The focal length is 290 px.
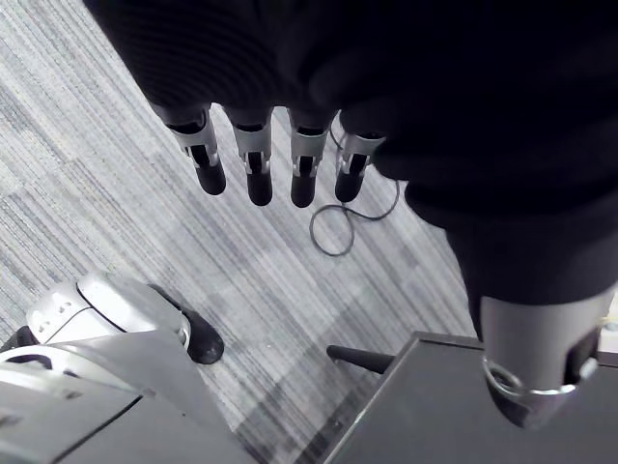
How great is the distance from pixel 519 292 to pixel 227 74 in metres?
0.070

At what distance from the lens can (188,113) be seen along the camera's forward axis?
0.088 m

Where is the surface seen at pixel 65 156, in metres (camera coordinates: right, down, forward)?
(-0.445, -0.151, 0.514)

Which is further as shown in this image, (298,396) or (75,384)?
(298,396)

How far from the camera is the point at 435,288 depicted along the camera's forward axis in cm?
82.3

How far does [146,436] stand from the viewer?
0.120m

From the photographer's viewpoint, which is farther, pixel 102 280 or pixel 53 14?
pixel 53 14

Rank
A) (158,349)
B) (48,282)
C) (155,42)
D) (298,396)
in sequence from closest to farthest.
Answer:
1. (155,42)
2. (158,349)
3. (48,282)
4. (298,396)

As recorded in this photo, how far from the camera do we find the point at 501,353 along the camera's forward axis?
6.2 cm

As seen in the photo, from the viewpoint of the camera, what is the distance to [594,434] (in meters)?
0.206

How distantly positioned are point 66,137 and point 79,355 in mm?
533

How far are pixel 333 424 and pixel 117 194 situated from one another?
67.8cm

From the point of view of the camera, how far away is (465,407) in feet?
0.946

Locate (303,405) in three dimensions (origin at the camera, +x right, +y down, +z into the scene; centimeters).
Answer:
(-3.1, 36.9, 66.1)

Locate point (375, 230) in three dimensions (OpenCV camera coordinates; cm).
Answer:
(14.8, -2.8, 74.7)

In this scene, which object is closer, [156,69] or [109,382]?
[156,69]

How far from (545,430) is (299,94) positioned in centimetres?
30.6

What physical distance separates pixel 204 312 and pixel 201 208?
0.211 meters

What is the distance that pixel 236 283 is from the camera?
2.018 ft

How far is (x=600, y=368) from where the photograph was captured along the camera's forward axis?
0.237m

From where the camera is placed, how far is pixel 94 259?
525 mm

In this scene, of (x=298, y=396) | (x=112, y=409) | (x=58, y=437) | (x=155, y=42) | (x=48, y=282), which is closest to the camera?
(x=155, y=42)

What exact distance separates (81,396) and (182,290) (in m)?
0.479
